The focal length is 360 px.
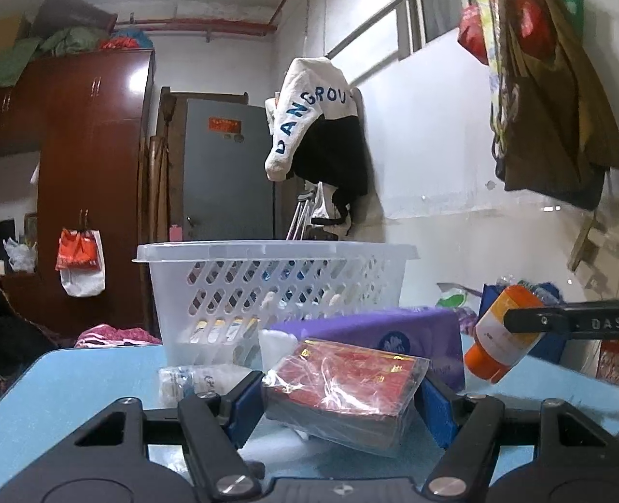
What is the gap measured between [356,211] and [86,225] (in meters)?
1.77

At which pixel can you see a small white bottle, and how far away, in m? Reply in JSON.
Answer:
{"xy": [195, 378], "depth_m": 0.219}

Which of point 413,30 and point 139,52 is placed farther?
point 139,52

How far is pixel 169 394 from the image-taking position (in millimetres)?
205

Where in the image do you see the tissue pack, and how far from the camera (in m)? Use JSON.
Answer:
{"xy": [388, 334], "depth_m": 0.213}

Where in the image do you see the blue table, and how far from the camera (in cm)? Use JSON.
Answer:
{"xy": [74, 388], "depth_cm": 27.3}

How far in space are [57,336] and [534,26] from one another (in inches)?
74.56

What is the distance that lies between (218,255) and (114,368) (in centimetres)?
18.3

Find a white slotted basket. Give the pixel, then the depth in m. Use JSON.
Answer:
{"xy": [273, 287], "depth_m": 0.327}

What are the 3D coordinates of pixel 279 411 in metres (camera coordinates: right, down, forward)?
(-0.012, 0.062, 0.131)

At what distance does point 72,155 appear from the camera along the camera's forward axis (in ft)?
6.62

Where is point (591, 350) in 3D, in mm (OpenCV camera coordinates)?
(651, 210, 622)

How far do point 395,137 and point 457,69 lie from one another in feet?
1.33

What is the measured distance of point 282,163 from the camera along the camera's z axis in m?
1.39

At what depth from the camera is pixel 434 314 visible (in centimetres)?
23.0

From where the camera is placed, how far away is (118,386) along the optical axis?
289 mm

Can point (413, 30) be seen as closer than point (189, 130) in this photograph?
Yes

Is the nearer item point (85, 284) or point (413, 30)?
point (413, 30)

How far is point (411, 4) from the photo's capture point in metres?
1.31

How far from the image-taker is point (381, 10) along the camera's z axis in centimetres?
116.5

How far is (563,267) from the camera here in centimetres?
72.6
